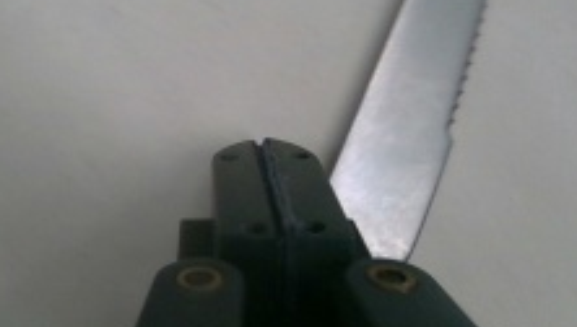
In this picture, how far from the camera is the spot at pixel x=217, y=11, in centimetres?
about 11.2 centimetres
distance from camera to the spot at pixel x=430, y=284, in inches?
about 2.8 inches
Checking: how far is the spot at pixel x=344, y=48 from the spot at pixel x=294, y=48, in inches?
about 0.4 inches
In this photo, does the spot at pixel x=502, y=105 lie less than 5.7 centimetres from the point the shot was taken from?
no
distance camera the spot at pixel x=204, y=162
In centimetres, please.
about 11.1 centimetres
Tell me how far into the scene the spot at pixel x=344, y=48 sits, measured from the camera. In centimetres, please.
about 11.7 centimetres
